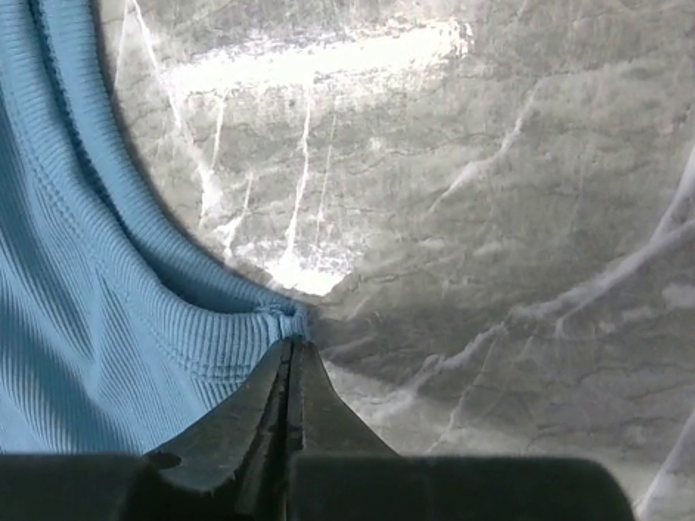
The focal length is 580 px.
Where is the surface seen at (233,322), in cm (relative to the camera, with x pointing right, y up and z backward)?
(-3.1, -1.7, -15.4)

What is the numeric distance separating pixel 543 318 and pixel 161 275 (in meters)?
0.10

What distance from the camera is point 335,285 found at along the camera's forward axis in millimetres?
146

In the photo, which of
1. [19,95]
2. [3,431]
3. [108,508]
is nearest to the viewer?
[108,508]

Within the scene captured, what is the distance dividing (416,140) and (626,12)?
0.04 metres

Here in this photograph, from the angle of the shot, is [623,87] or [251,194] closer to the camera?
[623,87]

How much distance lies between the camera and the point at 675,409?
0.13 metres

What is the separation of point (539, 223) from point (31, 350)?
0.16m

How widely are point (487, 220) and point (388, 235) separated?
0.02m

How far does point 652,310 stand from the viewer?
0.12 m

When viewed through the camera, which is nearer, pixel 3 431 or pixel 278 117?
pixel 278 117

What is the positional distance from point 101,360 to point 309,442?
0.12 meters

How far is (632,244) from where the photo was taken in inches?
4.68

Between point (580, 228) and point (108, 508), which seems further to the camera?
point (580, 228)

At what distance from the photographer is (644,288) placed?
0.397 ft

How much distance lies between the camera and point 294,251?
14.7cm

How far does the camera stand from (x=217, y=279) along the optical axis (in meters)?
0.16

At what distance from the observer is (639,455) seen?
0.434ft

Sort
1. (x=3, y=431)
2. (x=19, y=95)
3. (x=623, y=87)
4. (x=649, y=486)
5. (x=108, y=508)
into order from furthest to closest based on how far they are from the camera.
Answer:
(x=3, y=431)
(x=19, y=95)
(x=649, y=486)
(x=623, y=87)
(x=108, y=508)

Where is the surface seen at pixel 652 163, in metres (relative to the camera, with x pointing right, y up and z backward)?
(0.058, 0.018, -0.113)

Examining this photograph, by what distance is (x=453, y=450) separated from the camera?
149 millimetres

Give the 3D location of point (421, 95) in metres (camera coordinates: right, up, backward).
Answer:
(0.015, 0.035, -0.124)

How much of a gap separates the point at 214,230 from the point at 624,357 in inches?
4.04
